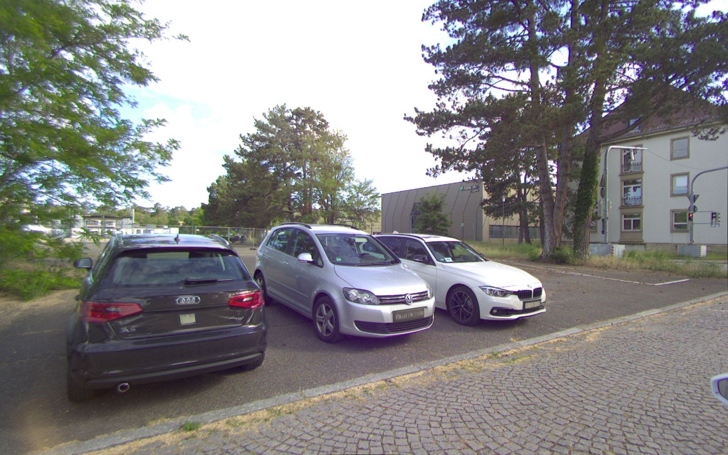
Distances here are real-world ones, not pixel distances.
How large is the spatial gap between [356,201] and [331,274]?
39.1 meters

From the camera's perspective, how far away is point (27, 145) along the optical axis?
6.47 meters

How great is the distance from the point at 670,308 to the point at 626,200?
130 feet

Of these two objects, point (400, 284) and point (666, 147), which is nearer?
point (400, 284)

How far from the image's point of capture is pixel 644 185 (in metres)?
39.4

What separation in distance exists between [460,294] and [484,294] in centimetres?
67

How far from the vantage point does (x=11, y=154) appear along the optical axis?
749 centimetres

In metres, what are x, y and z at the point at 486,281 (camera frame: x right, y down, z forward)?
(1.97, 0.82, 6.15)

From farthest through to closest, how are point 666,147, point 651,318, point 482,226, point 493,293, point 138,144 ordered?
point 482,226 > point 666,147 > point 138,144 > point 651,318 > point 493,293

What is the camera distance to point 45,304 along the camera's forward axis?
654cm

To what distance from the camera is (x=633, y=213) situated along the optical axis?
44.1 metres

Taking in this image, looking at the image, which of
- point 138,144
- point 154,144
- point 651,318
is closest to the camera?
point 651,318

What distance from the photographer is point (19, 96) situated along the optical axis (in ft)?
20.7

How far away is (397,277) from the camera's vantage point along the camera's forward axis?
5413 mm

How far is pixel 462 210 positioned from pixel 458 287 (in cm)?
5619

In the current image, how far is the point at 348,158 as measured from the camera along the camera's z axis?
45.1m

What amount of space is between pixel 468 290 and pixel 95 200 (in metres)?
9.57

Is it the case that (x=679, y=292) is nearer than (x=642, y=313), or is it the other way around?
(x=642, y=313)

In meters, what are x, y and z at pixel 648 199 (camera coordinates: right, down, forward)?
(29.47, -3.08, 39.12)

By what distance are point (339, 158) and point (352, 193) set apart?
14.7ft

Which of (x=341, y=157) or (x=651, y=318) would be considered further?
(x=341, y=157)

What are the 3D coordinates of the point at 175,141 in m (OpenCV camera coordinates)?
(-5.41, -2.42, 10.56)

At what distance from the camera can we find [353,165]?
44180 mm
